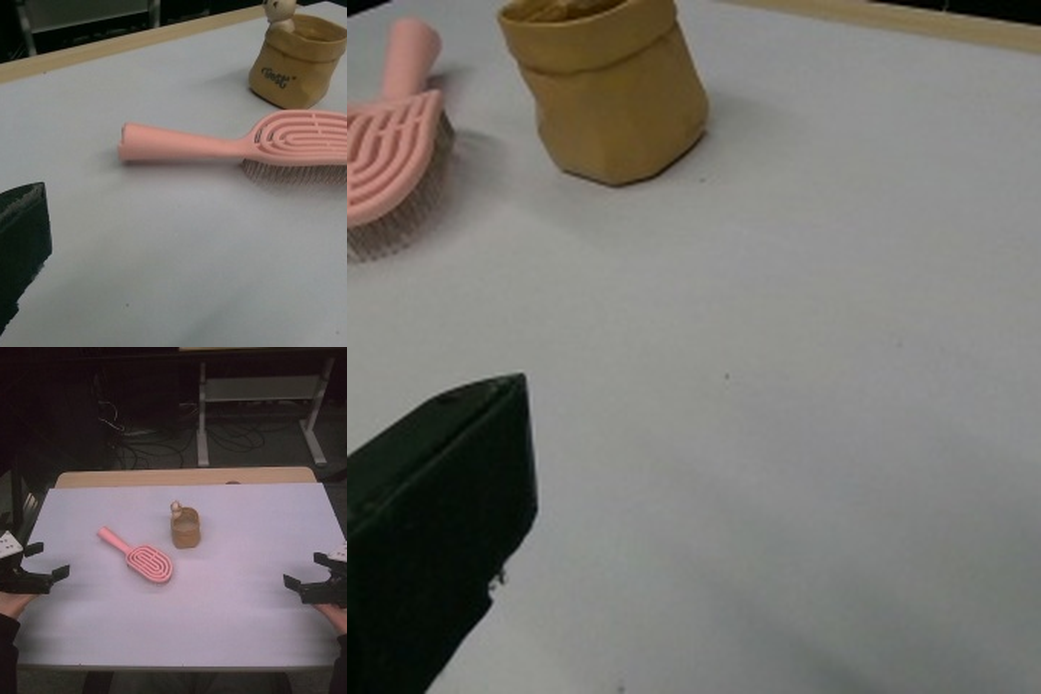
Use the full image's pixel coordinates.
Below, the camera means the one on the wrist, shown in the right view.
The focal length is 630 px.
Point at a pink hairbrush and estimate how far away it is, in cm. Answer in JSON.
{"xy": [360, 157], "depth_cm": 28.7}
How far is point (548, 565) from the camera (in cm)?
17.6
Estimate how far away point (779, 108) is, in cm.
34.3
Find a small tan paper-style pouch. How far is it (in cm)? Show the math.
Pixel: (606, 87)
Endpoints: (535, 106), (688, 52)
Span in the image = sqrt((688 - 535)^2 + (106 - 52)^2) = 162 px
Physical span: about 7.5 cm
Depth = focal length * physical span / span in the image = 630 * 7.5 / 162 = 29.2 cm
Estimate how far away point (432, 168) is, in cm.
31.4
